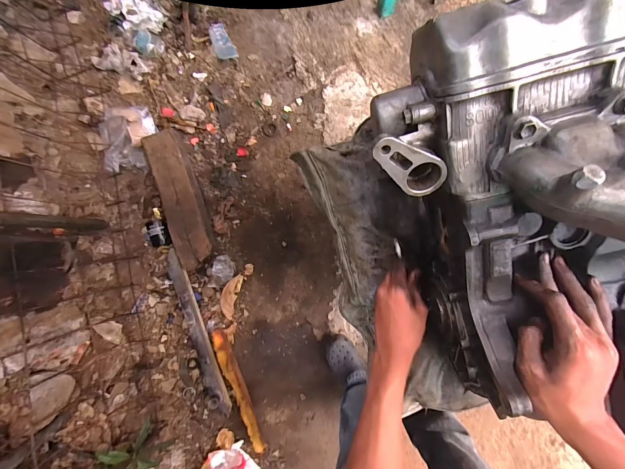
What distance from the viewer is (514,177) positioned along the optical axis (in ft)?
0.796

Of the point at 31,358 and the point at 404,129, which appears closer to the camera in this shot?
the point at 404,129

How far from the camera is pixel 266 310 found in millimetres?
1058

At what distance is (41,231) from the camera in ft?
2.612

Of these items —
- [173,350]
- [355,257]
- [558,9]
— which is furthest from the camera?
[173,350]

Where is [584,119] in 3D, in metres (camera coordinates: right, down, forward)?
(0.206, -0.087, 0.232)

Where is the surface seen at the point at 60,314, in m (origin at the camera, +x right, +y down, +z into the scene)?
(-0.659, 0.208, 0.798)

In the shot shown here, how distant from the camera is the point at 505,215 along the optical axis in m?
0.284

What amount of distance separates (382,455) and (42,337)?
0.835m

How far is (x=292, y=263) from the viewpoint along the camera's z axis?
1.068 metres

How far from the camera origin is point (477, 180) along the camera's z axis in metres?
0.275

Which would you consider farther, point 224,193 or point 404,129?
point 224,193

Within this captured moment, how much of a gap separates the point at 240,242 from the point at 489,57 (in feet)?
3.094

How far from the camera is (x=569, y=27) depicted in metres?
0.224

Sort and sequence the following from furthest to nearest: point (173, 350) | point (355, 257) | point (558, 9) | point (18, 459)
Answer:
point (173, 350)
point (18, 459)
point (355, 257)
point (558, 9)

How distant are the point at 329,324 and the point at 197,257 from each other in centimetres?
49.5

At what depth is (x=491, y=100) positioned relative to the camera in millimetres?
247

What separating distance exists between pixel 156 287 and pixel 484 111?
3.462 feet

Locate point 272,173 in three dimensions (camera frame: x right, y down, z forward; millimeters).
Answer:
(-143, -215, 1081)

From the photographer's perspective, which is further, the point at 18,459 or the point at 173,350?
the point at 173,350

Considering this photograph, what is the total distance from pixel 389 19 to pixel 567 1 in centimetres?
106.2

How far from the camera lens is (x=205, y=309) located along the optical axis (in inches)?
41.23

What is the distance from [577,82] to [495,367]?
0.856 ft
